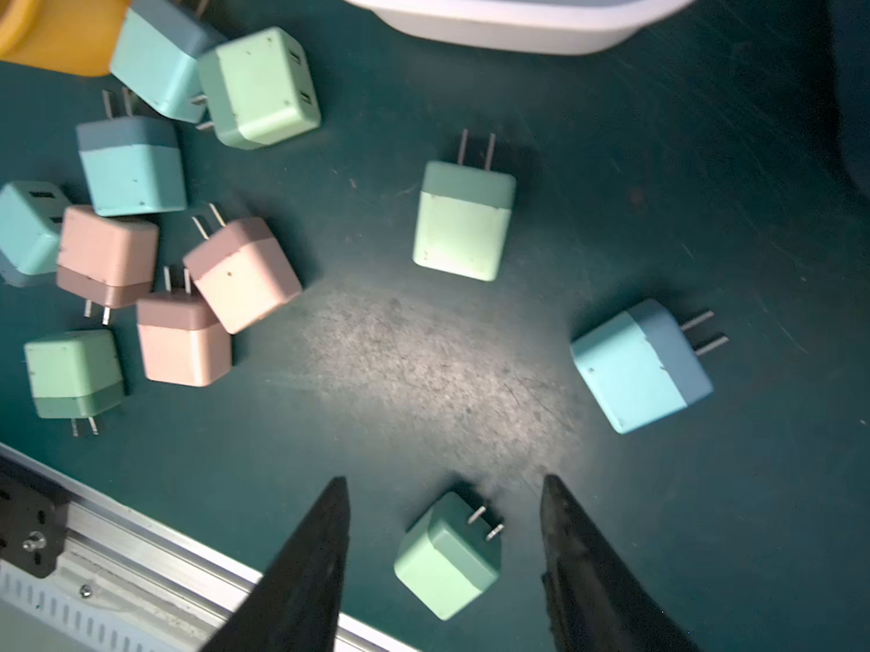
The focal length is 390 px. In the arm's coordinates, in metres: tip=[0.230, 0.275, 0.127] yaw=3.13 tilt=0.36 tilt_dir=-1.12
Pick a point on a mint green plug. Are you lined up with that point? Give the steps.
Mint green plug: at (449, 556)
Going straight down, the gripper lands at: (482, 356)
Offset right in the image ~ -0.014 m
Offset up in the image ~ -0.094 m
Image right, in the arm's axes = (cos(yaw), sin(yaw)) = (cos(3.13), sin(3.13)) = (-1.000, 0.012)
Image up, in the arm's axes = (-sin(yaw), cos(yaw)) = (-0.012, -1.000)
Move = offset right * image right + offset up * image up = -0.014 * (-1.000, 0.012) + (-0.094) * (-0.012, -1.000) = (0.015, 0.094) m
New position = tip + move = (0.230, 0.275) + (0.015, 0.094) = (0.245, 0.369) m
Length of the move = sqrt(0.015**2 + 0.094**2) = 0.095 m
Lined up (within 0.02 m)? 0.095 >= 0.02, so no
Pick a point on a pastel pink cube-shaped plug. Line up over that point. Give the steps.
Pastel pink cube-shaped plug: at (240, 268)
Going straight down, the gripper lands at: (482, 356)
Offset right in the image ~ -0.124 m
Offset up in the image ~ 0.044 m
Image right, in the arm's axes = (cos(yaw), sin(yaw)) = (cos(3.13), sin(3.13)) = (-1.000, 0.012)
Image up, in the arm's axes = (-sin(yaw), cos(yaw)) = (-0.012, -1.000)
Move = offset right * image right + offset up * image up = -0.124 * (-1.000, 0.012) + 0.044 * (-0.012, -1.000) = (0.123, -0.045) m
New position = tip + move = (0.230, 0.275) + (0.123, -0.045) = (0.353, 0.230) m
Length of the move = sqrt(0.123**2 + (-0.045)**2) = 0.131 m
Lined up before the move (within 0.02 m)? 0.131 >= 0.02, so no
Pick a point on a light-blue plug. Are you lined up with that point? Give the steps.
Light-blue plug: at (162, 38)
Going straight down, the gripper lands at: (482, 356)
Offset right in the image ~ -0.156 m
Offset up in the image ~ 0.146 m
Image right, in the arm's axes = (cos(yaw), sin(yaw)) = (cos(3.13), sin(3.13)) = (-1.000, 0.012)
Image up, in the arm's axes = (-sin(yaw), cos(yaw)) = (-0.012, -1.000)
Move = offset right * image right + offset up * image up = -0.156 * (-1.000, 0.012) + 0.146 * (-0.012, -1.000) = (0.154, -0.148) m
New position = tip + move = (0.230, 0.275) + (0.154, -0.148) = (0.384, 0.127) m
Length of the move = sqrt(0.154**2 + (-0.148)**2) = 0.214 m
Lined up (within 0.02 m)? 0.214 >= 0.02, so no
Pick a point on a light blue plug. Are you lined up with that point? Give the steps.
Light blue plug: at (15, 234)
Going straight down, the gripper lands at: (482, 356)
Offset right in the image ~ -0.264 m
Offset up in the image ~ 0.058 m
Image right, in the arm's axes = (cos(yaw), sin(yaw)) = (cos(3.13), sin(3.13)) = (-1.000, 0.012)
Image up, in the arm's axes = (-sin(yaw), cos(yaw)) = (-0.012, -1.000)
Move = offset right * image right + offset up * image up = -0.264 * (-1.000, 0.012) + 0.058 * (-0.012, -1.000) = (0.263, -0.061) m
New position = tip + move = (0.230, 0.275) + (0.263, -0.061) = (0.493, 0.214) m
Length of the move = sqrt(0.263**2 + (-0.061)**2) = 0.270 m
Lined up (within 0.02 m)? 0.270 >= 0.02, so no
